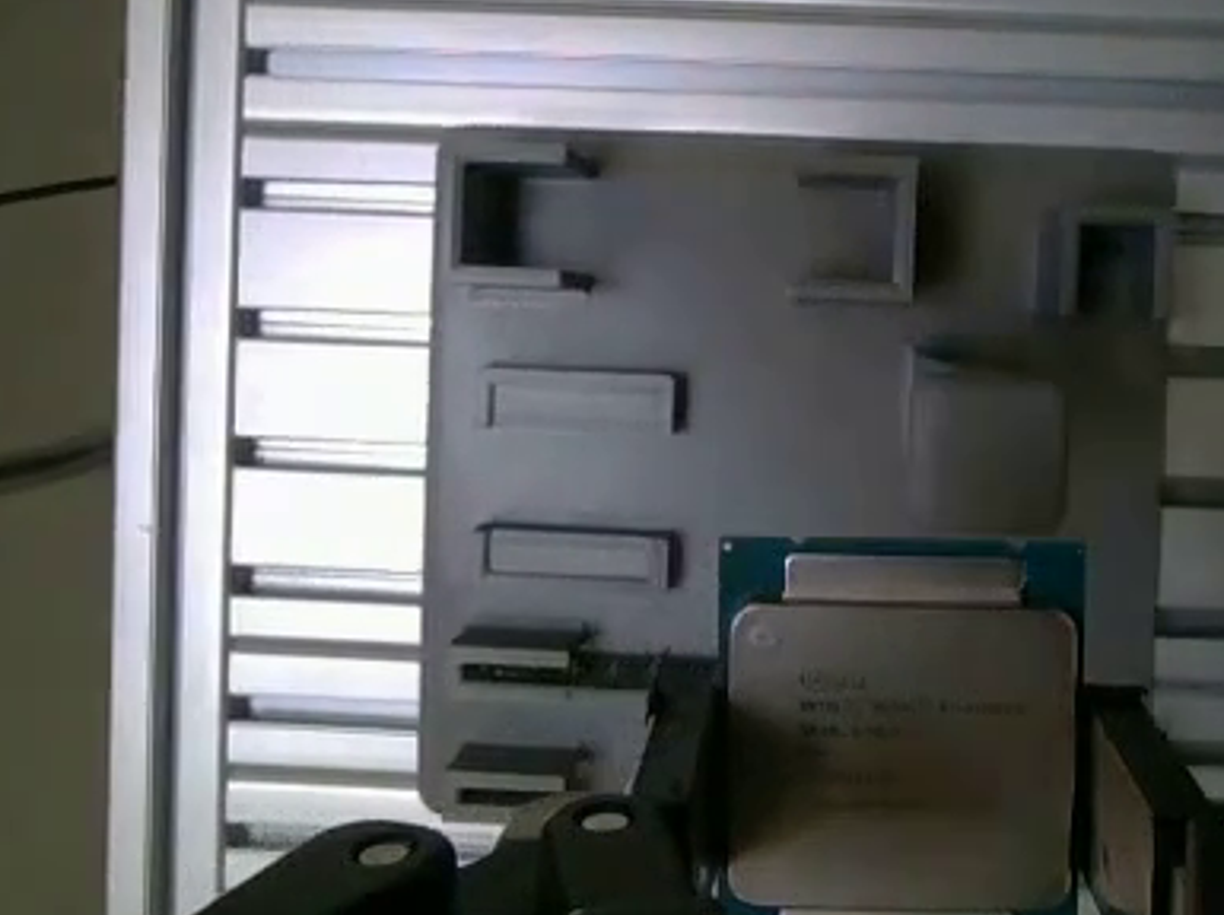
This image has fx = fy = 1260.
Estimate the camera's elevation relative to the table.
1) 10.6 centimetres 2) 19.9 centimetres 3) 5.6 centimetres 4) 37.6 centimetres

4

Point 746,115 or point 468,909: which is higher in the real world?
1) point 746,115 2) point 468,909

2

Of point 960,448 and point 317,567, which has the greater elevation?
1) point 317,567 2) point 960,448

2

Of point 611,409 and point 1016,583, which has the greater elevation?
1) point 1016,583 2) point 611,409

1

